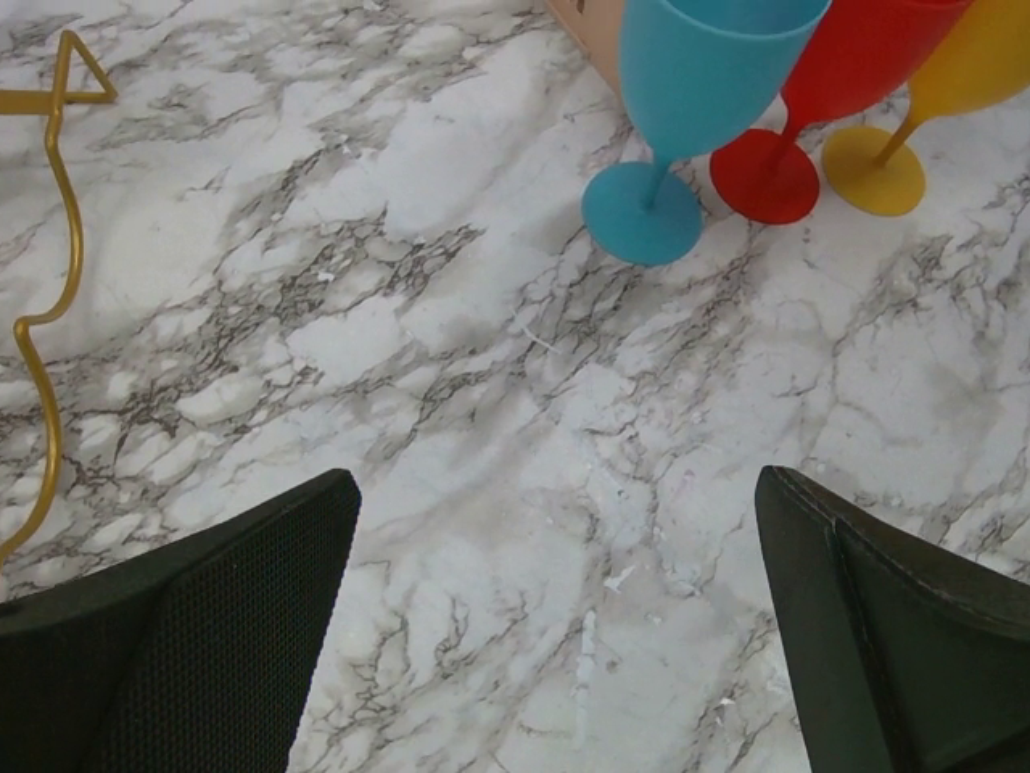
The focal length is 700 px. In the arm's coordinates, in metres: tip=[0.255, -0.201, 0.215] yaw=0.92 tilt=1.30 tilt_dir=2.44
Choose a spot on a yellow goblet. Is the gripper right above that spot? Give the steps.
Yellow goblet: at (1016, 36)
Where the gripper would land: (503, 607)
Offset right in the picture ≈ 0.222 m
Offset up in the picture ≈ 0.242 m
Picture right, in the arm's axes = (cos(yaw), sin(yaw)) = (cos(0.92), sin(0.92)) = (0.606, 0.796)
Picture up, in the arm's axes = (-sin(yaw), cos(yaw)) = (-0.796, 0.606)
Move = offset right × picture right + offset up × picture up = 0.222 × (0.606, 0.796) + 0.242 × (-0.796, 0.606) = (-0.058, 0.323) m
New position = tip + move = (0.255, -0.201) + (-0.058, 0.323) = (0.197, 0.122) m
Length of the move = √((-0.058)² + 0.323²) = 0.328 m
Lined up (within 0.02 m)? 0.328 ≥ 0.02, so no
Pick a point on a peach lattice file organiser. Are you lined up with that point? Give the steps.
Peach lattice file organiser: at (594, 33)
Where the gripper would land: (503, 607)
Offset right in the picture ≈ 0.042 m
Offset up in the picture ≈ 0.353 m
Picture right, in the arm's axes = (cos(yaw), sin(yaw)) = (cos(0.92), sin(0.92)) = (0.606, 0.796)
Picture up, in the arm's axes = (-sin(yaw), cos(yaw)) = (-0.796, 0.606)
Move = offset right × picture right + offset up × picture up = 0.042 × (0.606, 0.796) + 0.353 × (-0.796, 0.606) = (-0.256, 0.247) m
New position = tip + move = (0.255, -0.201) + (-0.256, 0.247) = (-0.001, 0.046) m
Length of the move = √((-0.256)² + 0.247²) = 0.356 m
Lined up (within 0.02 m)? 0.356 ≥ 0.02, so no
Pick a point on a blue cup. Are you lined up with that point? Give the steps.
Blue cup: at (708, 49)
Where the gripper would land: (503, 607)
Offset right in the picture ≈ 0.062 m
Offset up in the picture ≈ 0.186 m
Picture right, in the arm's axes = (cos(yaw), sin(yaw)) = (cos(0.92), sin(0.92)) = (0.606, 0.796)
Picture up, in the arm's axes = (-sin(yaw), cos(yaw)) = (-0.796, 0.606)
Move = offset right × picture right + offset up × picture up = 0.062 × (0.606, 0.796) + 0.186 × (-0.796, 0.606) = (-0.110, 0.162) m
New position = tip + move = (0.255, -0.201) + (-0.110, 0.162) = (0.145, -0.039) m
Length of the move = √((-0.110)² + 0.162²) = 0.196 m
Lined up (within 0.02 m)? 0.196 ≥ 0.02, so no
